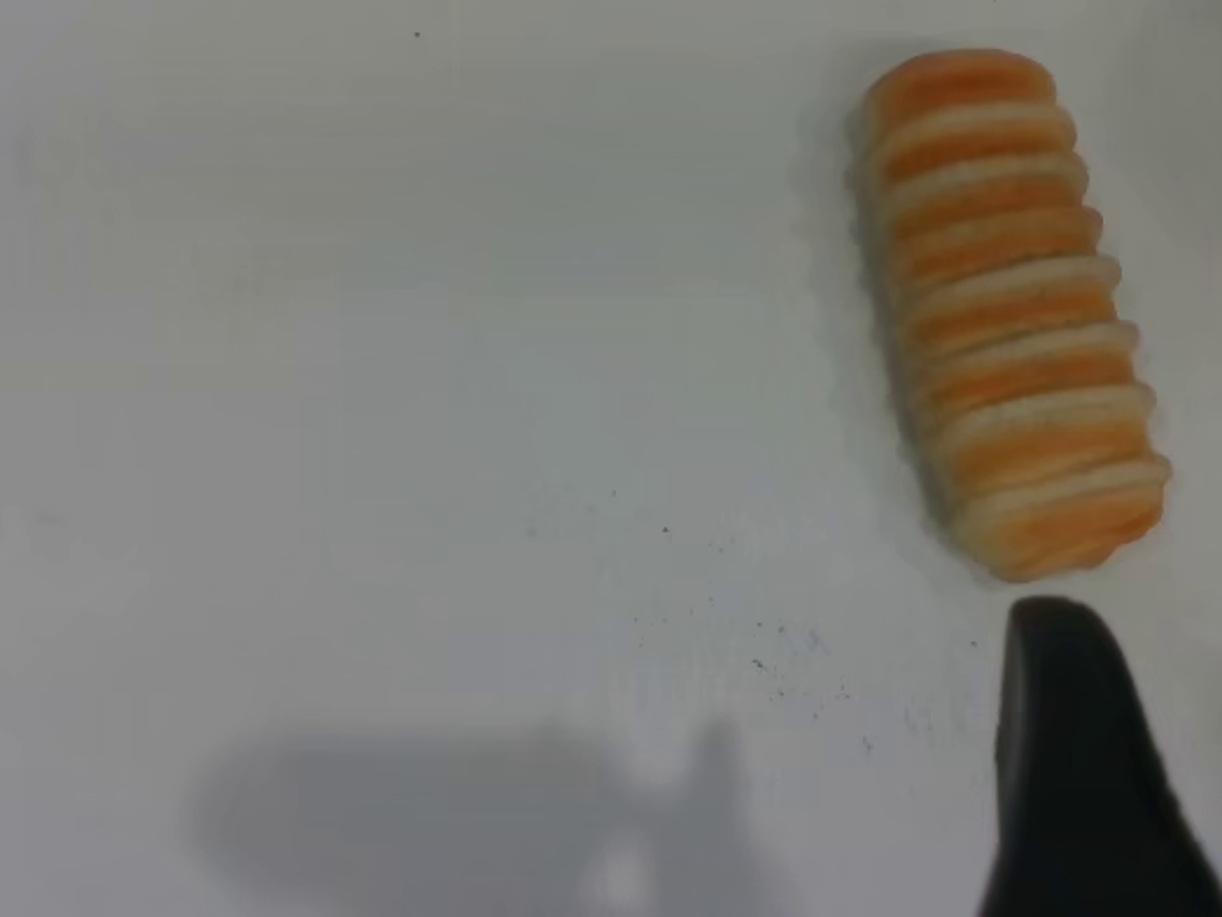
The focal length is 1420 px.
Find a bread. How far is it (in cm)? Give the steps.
Position in the image: (1029, 404)
Opposite edges: (943, 53), (1071, 567)
Size in the image = sqrt((1071 - 943)^2 + (567 - 53)^2) = 530 px
Physical size ≈ 12.1 cm
Depth = focal length * physical size / size in the image = 1420 * 12.1 / 530 = 32.4 cm
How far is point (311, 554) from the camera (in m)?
0.318
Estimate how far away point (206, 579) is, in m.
0.312
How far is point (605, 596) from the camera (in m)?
0.327
